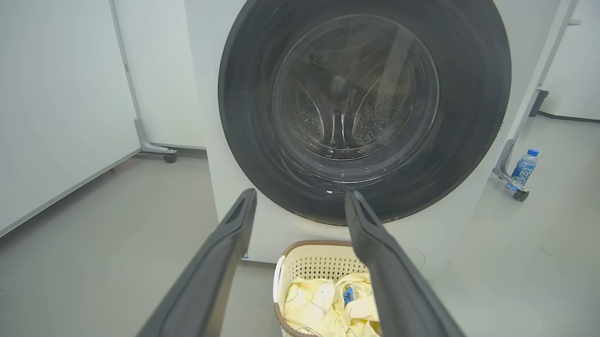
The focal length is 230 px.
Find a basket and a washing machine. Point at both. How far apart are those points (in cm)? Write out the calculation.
Basket: pixel (315, 259), depth ≈ 56.2 cm
Washing machine: pixel (357, 95), depth ≈ 45.3 cm
Offset in the image plane ≈ 37.5 cm
Depth offset = 56.2 - 45.3 = 10.9 cm
Total distance = sqrt(offset in the image plane^2 + depth offset^2) = sqrt(37.5^2 + 10.9^2) = 39.1 cm
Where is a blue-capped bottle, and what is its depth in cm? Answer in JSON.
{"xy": [526, 165], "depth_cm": 102.0}
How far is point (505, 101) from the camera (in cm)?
34.0
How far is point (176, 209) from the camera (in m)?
0.845
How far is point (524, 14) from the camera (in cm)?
32.1
